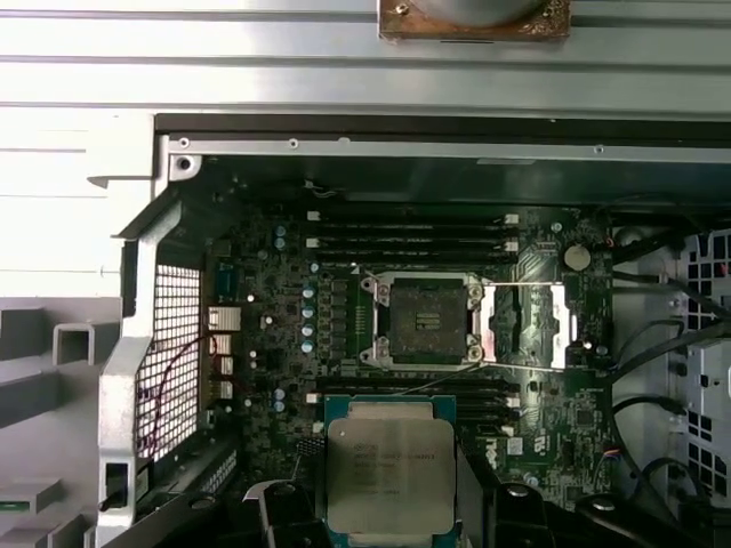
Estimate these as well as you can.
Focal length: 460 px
### camera to the socket at <427, 319> distance pls
I need it in centimeters. Leave out the unit.
34.7

### The cpu at <388, 475> — depth, in centimeters? Leave out the unit.
15.1

### How far from the camera would you say the surface at <179, 180> is, in centimeters? Leave out the unit.
20.8

### depth from camera for the surface at <115, 228>
I need it in centimeters. Leave out the unit.
20.8

